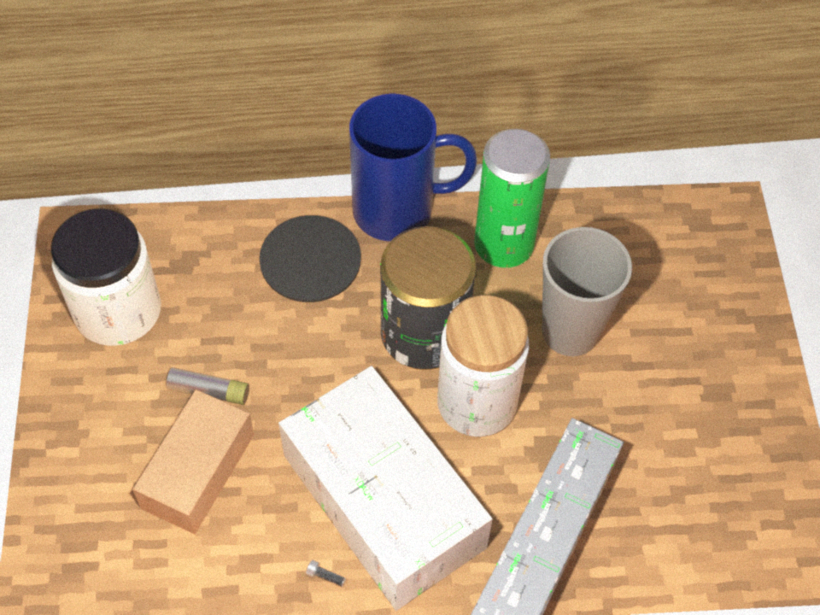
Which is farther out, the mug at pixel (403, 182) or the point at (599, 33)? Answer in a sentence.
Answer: It would be the point at (599, 33).
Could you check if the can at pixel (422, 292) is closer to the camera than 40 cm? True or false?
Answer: false
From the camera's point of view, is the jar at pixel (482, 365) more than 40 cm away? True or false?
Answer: true
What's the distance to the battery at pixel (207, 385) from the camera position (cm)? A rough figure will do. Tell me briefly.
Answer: 104 cm from the camera.
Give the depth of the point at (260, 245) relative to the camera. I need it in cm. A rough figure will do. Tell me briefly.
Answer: 113 cm.
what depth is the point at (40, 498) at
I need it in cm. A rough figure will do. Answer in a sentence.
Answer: Its depth is about 101 cm.
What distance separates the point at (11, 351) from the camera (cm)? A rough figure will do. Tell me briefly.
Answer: 108 cm.
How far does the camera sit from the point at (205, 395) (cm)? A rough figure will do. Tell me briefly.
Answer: About 101 cm.
